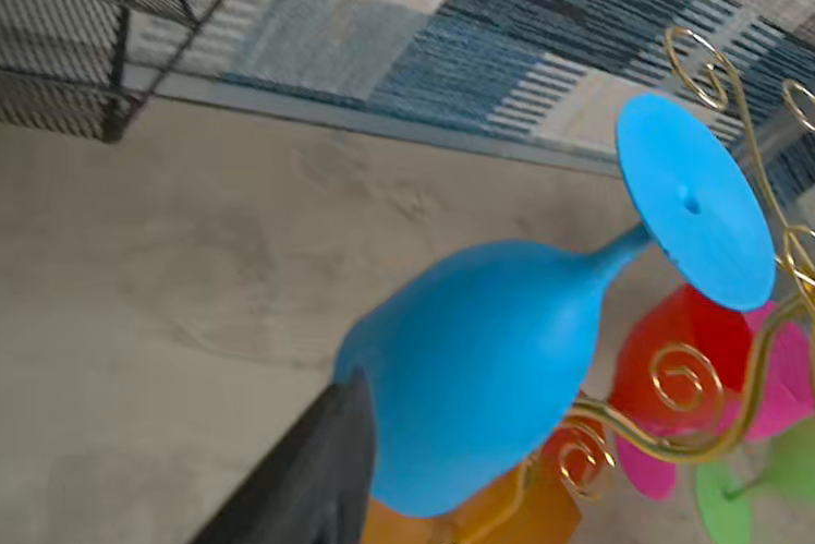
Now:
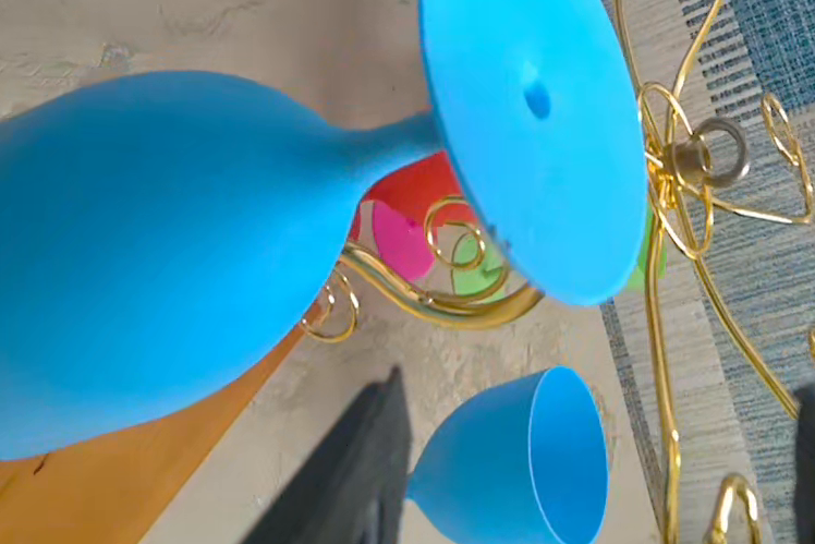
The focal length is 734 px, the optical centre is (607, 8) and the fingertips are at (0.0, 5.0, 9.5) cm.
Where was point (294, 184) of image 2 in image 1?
[562, 288]
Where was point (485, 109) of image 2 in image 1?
[654, 197]
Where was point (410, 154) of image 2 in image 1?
[627, 255]
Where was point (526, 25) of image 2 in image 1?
[673, 161]
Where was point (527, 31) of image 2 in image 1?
[674, 164]
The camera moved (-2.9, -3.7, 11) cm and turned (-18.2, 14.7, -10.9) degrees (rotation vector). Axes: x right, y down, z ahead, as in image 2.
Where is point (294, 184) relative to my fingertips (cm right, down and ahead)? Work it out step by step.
Match in image 1: (562, 288)
Lens distortion: small, but non-square pixels can throw off triangulation
Depth ≈ 15.5 cm
Right of the camera ≈ -6.6 cm
Down from the camera ≈ 3.5 cm
Offset = (right, down, depth) - fingertips = (-6.6, 3.5, 15.5) - (0.0, 5.0, 9.5) = (-6.6, -1.5, 6.0) cm
Between the fingers? no
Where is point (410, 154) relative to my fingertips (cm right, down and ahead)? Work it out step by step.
Match in image 1: (627, 255)
Lens distortion: small, but non-square pixels can throw off triangulation
Depth ≈ 15.8 cm
Right of the camera ≈ -4.2 cm
Down from the camera ≈ 2.9 cm
Offset = (right, down, depth) - fingertips = (-4.2, 2.9, 15.8) - (0.0, 5.0, 9.5) = (-4.2, -2.1, 6.3) cm
Between the fingers? no
